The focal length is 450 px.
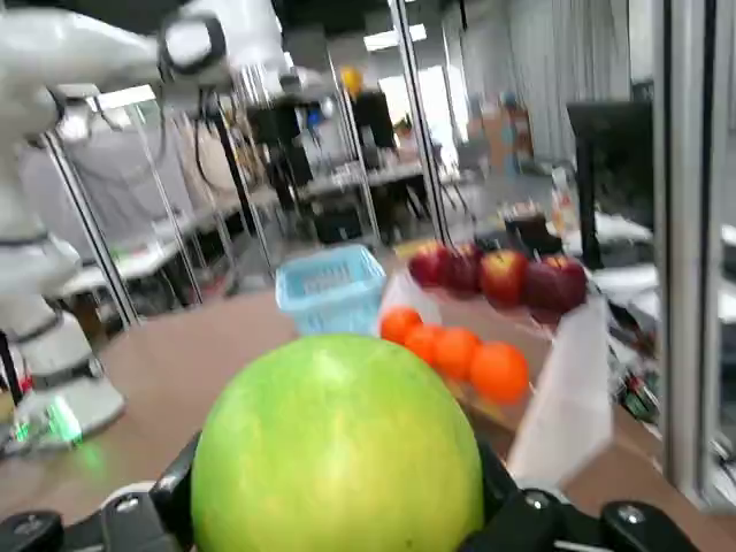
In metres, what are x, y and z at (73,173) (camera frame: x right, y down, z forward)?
(-0.881, -0.312, 1.312)

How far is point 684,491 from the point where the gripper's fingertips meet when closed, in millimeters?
473

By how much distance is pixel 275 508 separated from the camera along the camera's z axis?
3.70 inches

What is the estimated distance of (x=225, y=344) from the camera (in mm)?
1062

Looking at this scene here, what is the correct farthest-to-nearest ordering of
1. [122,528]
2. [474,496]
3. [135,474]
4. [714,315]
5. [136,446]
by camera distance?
[136,446], [135,474], [714,315], [474,496], [122,528]

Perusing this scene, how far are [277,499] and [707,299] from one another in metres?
0.449

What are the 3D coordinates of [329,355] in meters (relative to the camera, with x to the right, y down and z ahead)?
(-0.011, 0.021, 0.119)

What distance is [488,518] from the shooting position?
0.353 ft

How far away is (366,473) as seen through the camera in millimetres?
96

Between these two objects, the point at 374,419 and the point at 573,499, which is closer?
the point at 374,419

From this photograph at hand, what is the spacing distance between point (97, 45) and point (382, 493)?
0.680m

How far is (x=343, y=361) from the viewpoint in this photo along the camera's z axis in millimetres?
118

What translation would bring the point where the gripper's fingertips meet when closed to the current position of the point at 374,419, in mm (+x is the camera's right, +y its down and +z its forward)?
(10, -22, -52)

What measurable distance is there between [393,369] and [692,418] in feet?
1.519

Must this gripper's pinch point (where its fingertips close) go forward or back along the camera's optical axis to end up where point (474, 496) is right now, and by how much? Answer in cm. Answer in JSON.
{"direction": "back", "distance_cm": 4.4}

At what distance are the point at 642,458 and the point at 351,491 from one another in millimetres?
547

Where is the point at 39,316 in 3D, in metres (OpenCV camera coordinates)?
(-0.574, 0.068, 0.768)

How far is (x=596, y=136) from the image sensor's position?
1.080 m

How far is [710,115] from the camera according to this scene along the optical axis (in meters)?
0.335

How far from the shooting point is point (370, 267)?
90.4 centimetres

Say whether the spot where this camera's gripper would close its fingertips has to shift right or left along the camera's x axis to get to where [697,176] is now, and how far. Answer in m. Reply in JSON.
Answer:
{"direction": "right", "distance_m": 0.274}

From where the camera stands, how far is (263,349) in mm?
1003

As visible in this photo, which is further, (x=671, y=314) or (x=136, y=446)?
(x=136, y=446)

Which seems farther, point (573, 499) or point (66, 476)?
point (66, 476)

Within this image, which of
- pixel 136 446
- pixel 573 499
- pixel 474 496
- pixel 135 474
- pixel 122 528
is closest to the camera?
pixel 122 528

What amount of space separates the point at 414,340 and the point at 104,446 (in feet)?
1.939

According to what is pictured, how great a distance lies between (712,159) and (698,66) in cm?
7.3
